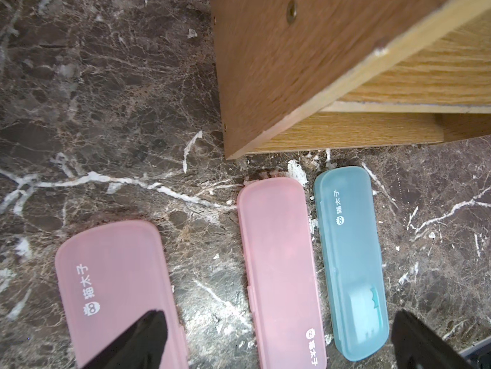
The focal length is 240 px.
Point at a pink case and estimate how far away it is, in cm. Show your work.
Pixel: (272, 208)
Opposite edges: (248, 293), (316, 284)
Size in pixels = sqrt((316 - 248)**2 + (293 - 284)**2) = 69 px
Physical size ~ 7.7 cm
Depth = focal length * physical size / size in pixels = 240 * 7.7 / 69 = 26.8 cm
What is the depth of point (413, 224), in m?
0.349
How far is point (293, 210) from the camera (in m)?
0.261
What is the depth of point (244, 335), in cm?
25.5
